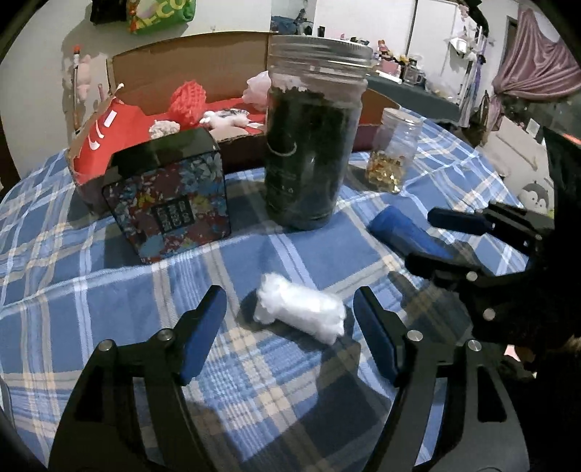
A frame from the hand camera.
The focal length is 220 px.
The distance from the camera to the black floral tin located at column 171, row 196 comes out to 11 cm.
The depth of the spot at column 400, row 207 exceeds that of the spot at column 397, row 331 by 12 cm.
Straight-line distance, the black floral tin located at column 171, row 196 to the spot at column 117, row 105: 30 cm.
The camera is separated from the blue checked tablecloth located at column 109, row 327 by 9 cm.
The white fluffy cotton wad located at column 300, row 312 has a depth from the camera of 10 cm.
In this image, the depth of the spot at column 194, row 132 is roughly 12 cm.
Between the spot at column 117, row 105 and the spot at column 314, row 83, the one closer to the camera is the spot at column 314, row 83.
